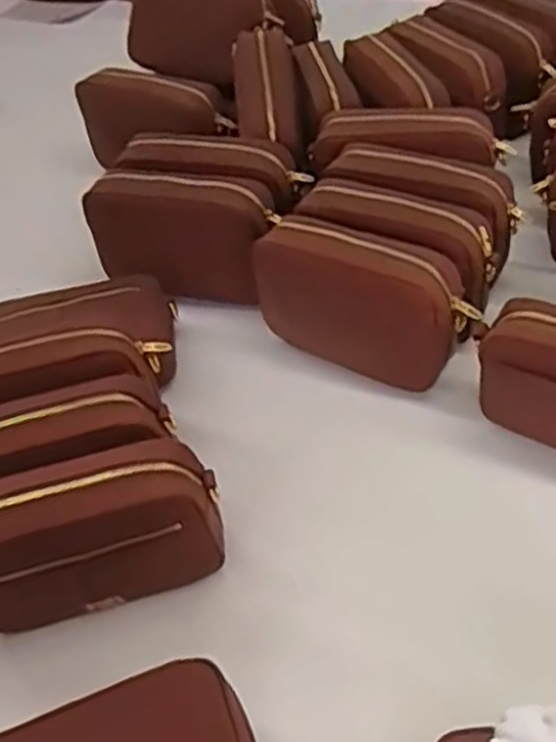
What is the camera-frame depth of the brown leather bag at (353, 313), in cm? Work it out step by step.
Opposite edges: (253, 243), (480, 319)
True size parallel to the image plane ≈ 21.9 cm
Size in pixels = √((480 - 253)² + (319 - 243)²) = 239 px
Focal length ≈ 770 px
Depth = focal length · true size / size in pixels = 770 · 21.9 / 239 = 70.6 cm
